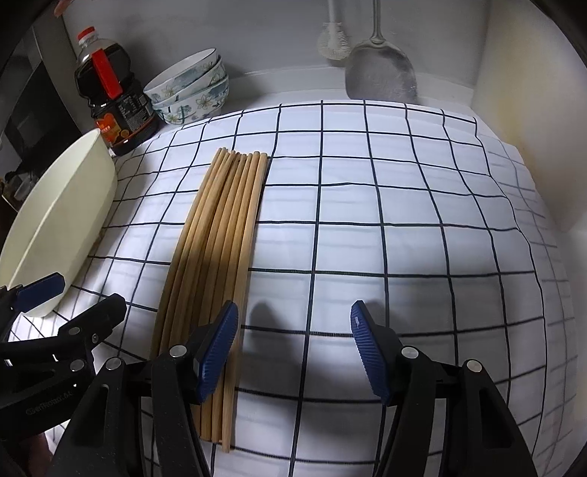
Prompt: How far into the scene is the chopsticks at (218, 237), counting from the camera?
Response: 0.166 meters

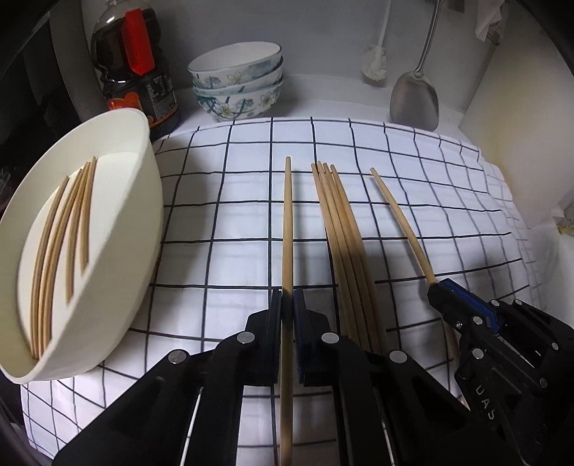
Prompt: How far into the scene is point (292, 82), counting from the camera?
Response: 0.285 meters

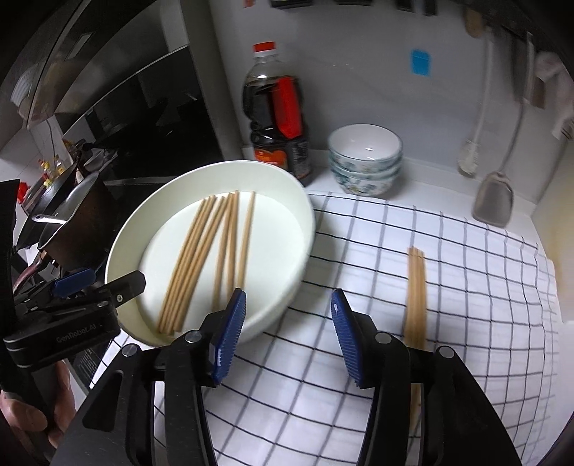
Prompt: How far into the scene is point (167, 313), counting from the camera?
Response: 0.238 meters

